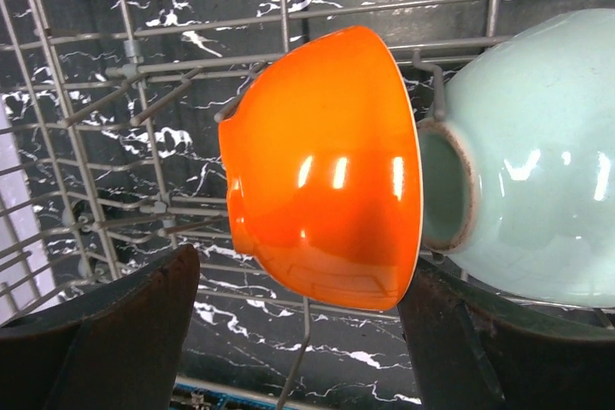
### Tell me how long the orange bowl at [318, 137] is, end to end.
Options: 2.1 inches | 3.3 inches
3.3 inches

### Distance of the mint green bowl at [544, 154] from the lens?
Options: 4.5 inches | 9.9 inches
4.5 inches

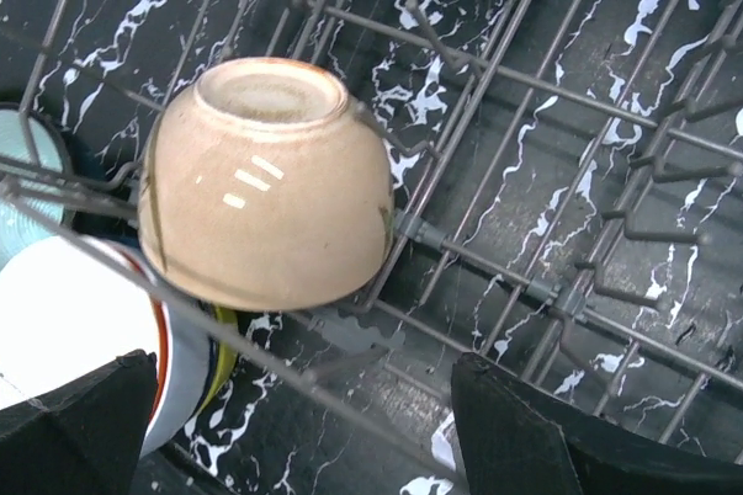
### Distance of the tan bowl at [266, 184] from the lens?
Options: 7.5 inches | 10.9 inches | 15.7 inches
7.5 inches

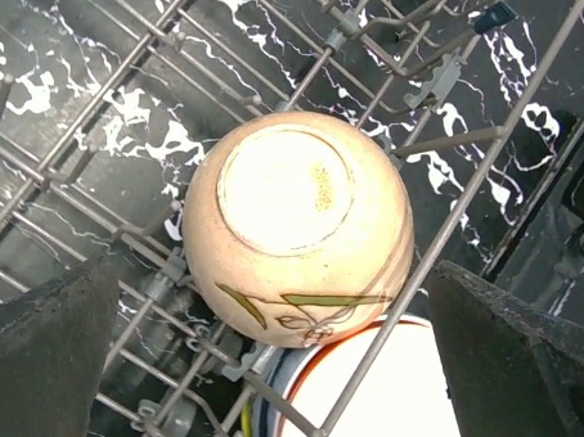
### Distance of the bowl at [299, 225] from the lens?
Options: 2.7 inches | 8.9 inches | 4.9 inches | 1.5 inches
8.9 inches

